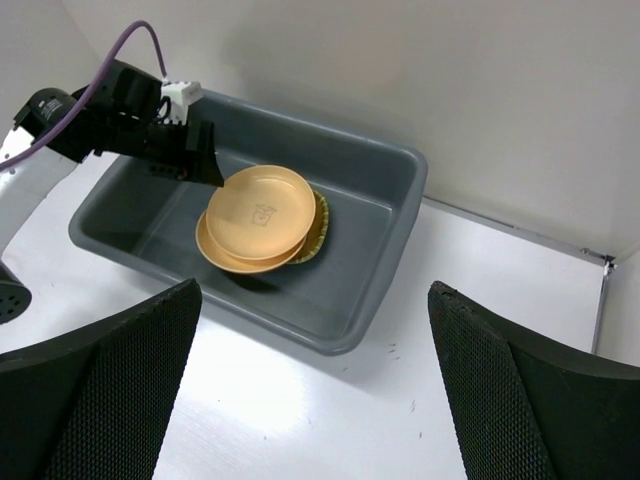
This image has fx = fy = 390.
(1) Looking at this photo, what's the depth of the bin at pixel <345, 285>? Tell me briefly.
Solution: Depth: 70.0 cm.
